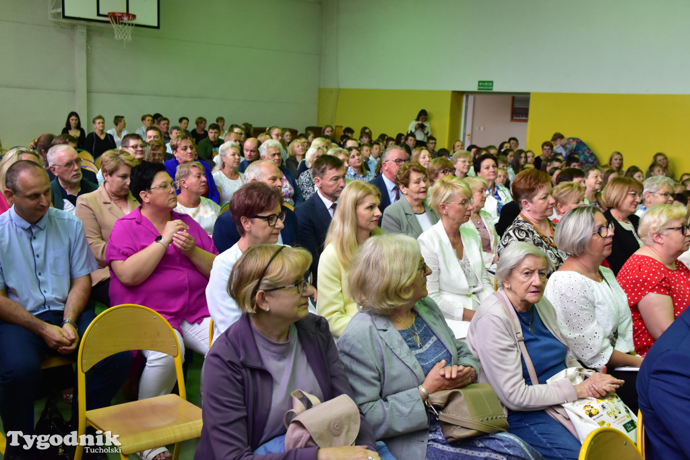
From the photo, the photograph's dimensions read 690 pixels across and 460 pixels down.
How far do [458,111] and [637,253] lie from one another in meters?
11.7

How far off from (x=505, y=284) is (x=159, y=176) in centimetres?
189

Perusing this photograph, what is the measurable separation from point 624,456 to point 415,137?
12168 millimetres

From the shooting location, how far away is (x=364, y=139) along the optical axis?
1291 centimetres

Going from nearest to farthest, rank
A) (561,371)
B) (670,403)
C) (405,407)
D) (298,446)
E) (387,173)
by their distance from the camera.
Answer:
1. (670,403)
2. (298,446)
3. (405,407)
4. (561,371)
5. (387,173)

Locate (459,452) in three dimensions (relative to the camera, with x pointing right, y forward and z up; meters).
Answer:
(0.40, 2.10, -0.78)

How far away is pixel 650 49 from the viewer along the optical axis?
11086mm

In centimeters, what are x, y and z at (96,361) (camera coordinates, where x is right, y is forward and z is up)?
(-103, 246, -54)

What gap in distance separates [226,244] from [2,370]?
4.65 feet

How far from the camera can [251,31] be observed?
51.5 ft

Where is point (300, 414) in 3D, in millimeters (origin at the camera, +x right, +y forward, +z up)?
(-134, 1782, -552)

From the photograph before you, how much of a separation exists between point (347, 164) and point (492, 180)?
1.61m

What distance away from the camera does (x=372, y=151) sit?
34.1ft

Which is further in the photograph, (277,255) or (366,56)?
(366,56)

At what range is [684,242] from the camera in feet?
10.5

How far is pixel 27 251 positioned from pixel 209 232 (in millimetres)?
1752

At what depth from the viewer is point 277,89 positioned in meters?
16.4

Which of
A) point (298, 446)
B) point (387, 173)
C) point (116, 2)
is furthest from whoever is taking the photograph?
point (116, 2)

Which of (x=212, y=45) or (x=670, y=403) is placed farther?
(x=212, y=45)

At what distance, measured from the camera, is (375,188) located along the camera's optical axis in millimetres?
3354

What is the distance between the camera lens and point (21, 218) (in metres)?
2.87

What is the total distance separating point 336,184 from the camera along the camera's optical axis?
4.33 metres

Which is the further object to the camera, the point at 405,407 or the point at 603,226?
the point at 603,226
